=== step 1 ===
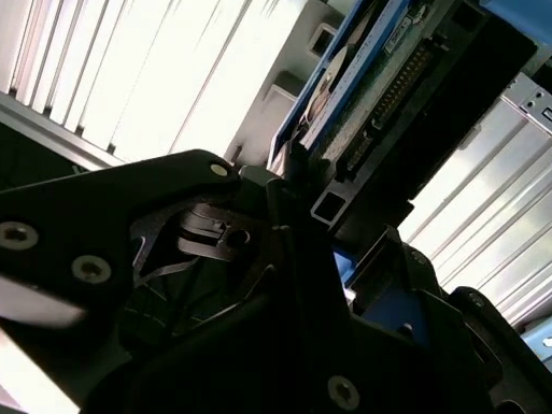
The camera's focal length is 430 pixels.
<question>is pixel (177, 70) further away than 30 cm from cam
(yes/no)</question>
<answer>yes</answer>
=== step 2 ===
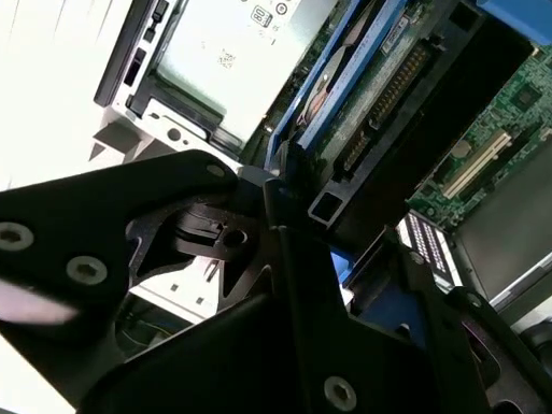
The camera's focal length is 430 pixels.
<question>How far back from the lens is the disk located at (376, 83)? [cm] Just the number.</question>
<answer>12.7</answer>
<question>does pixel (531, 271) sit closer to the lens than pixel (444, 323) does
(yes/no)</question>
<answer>no</answer>
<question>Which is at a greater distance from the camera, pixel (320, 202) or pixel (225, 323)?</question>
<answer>pixel (320, 202)</answer>
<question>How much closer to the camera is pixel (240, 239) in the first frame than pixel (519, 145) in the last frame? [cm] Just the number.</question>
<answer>30.4</answer>
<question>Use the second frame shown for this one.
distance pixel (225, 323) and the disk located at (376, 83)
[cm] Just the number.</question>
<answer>8.6</answer>
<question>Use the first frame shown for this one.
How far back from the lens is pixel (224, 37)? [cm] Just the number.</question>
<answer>42.9</answer>
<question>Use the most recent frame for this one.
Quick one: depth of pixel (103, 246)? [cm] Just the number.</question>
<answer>7.6</answer>
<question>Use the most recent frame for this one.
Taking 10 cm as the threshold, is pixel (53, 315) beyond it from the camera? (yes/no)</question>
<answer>no</answer>
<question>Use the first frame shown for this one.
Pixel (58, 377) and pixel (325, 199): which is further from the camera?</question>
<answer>pixel (325, 199)</answer>
